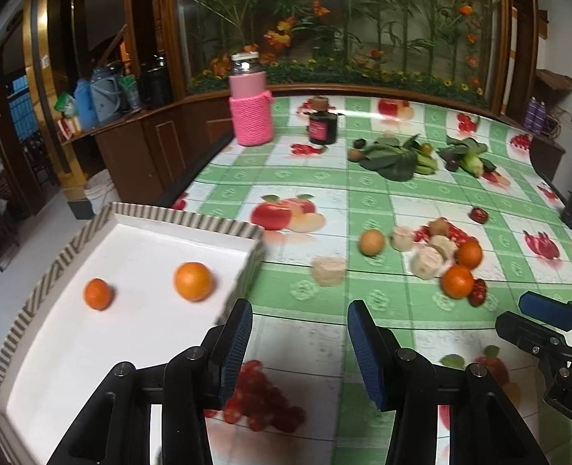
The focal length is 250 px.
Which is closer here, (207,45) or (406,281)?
(406,281)

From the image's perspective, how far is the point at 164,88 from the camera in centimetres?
110.2

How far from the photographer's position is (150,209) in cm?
26.5

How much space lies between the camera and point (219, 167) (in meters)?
0.419

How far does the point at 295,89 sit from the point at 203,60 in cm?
57.0

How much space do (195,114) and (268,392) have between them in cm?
142.4

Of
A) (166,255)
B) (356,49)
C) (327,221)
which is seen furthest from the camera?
(356,49)

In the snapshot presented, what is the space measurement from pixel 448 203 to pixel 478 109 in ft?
3.935

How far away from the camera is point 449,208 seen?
0.300 metres

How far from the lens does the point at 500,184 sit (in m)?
0.355

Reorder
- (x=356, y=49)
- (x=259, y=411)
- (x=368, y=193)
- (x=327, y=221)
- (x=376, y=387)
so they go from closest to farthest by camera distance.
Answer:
(x=376, y=387)
(x=259, y=411)
(x=327, y=221)
(x=368, y=193)
(x=356, y=49)

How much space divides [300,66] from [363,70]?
0.325 meters

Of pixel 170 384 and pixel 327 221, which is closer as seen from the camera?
pixel 170 384

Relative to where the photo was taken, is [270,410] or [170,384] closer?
[170,384]

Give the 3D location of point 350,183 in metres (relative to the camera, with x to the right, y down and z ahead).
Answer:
(0.092, -0.071, 0.352)

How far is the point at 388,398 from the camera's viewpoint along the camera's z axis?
6.0 cm

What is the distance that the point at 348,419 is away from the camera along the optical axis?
0.441 ft

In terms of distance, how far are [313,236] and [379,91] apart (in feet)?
3.652

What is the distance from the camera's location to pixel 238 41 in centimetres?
101.7

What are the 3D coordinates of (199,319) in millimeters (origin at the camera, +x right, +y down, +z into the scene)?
(-74, 72, 196)

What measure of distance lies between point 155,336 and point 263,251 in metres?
0.129

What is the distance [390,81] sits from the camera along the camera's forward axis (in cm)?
105.2

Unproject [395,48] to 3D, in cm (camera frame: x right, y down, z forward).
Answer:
(55.5, -98.4, 97.2)
